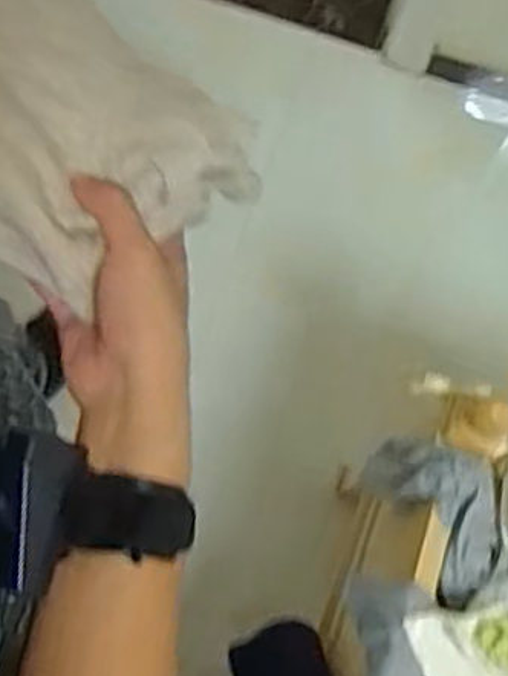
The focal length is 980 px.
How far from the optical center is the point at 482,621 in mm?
750

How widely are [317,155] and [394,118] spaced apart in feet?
0.55

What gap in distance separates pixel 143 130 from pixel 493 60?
1238 millimetres

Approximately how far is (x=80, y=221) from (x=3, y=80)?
3.45 inches

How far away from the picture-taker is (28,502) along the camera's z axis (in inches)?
17.92

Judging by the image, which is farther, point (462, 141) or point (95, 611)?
point (462, 141)

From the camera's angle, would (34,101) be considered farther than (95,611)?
Yes

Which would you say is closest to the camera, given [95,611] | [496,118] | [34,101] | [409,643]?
[95,611]

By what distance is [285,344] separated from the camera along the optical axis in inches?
74.97

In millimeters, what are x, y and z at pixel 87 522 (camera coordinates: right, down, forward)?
(-78, 86, 458)

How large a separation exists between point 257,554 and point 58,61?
4.582ft

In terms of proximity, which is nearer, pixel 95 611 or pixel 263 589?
pixel 95 611

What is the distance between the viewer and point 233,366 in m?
1.92

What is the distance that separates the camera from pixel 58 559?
455 millimetres

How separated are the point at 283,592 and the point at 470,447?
1.08 meters

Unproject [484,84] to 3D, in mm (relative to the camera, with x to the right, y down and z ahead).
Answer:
(395, -435, 1661)

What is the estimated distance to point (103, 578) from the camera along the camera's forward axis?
0.44 metres

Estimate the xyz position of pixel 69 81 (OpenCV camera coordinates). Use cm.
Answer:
(-10.1, -14.0, 52.8)

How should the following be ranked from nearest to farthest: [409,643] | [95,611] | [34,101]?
[95,611] → [34,101] → [409,643]

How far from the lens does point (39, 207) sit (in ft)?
1.59

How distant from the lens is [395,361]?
1.87 metres

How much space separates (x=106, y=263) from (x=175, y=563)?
147 millimetres

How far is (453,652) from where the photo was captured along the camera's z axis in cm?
75.3
